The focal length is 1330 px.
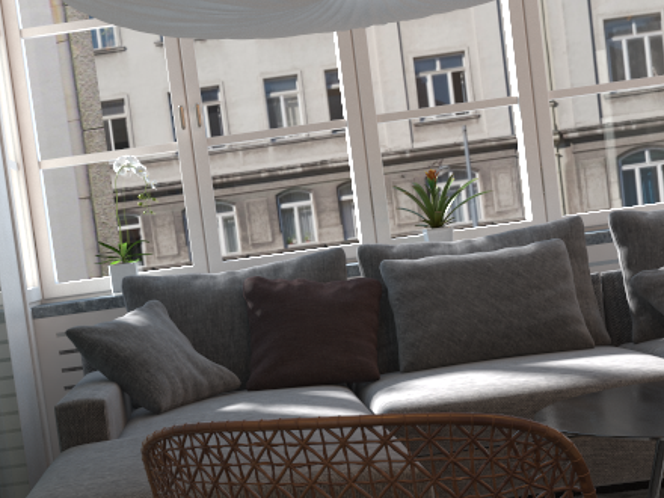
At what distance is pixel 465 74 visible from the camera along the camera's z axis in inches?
2310

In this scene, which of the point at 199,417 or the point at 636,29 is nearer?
the point at 199,417

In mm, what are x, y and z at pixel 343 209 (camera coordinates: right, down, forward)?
(459, -1753, 60223)

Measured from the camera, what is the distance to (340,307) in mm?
4656

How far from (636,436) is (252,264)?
9.57 ft

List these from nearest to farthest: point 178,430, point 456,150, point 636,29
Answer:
point 178,430, point 636,29, point 456,150

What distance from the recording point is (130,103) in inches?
2453

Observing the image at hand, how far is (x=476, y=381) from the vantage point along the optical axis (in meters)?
4.17

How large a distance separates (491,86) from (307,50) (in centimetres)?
833

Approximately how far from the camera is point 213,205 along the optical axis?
5421 millimetres

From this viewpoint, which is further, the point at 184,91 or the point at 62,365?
the point at 184,91

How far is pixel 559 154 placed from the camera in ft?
182

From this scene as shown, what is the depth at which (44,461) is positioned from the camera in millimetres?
4839

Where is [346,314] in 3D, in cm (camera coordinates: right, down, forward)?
(5, 23, 464)

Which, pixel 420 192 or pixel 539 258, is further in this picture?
pixel 420 192

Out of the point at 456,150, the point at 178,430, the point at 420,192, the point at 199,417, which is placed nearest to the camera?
the point at 178,430

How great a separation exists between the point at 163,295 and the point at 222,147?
57122mm

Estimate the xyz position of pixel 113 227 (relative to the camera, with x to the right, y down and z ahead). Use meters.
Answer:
(-10.11, -1.04, 61.54)

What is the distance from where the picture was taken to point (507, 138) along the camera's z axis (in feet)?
191

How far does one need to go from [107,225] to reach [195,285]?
189 feet

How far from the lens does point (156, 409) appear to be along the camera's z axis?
4237 mm

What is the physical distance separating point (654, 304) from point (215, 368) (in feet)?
4.99

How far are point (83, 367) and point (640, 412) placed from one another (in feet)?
8.05
